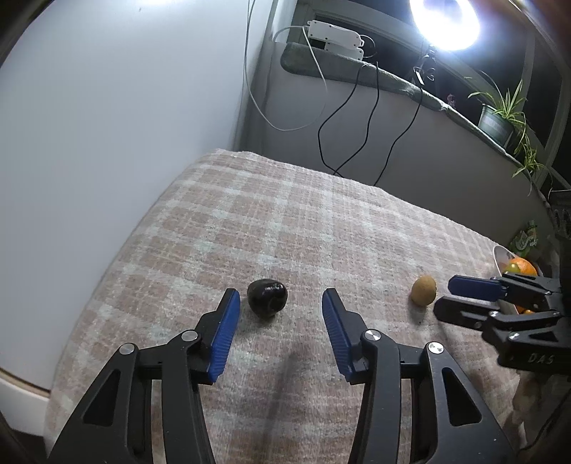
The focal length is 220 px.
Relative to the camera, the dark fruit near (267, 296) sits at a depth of 12.8 cm.
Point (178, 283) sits 13.8 cm from the camera.
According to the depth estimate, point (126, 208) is 16.1 cm from the camera.
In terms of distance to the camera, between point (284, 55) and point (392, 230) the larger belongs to point (284, 55).
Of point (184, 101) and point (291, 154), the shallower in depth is point (184, 101).
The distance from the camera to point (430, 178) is 52.2 cm.
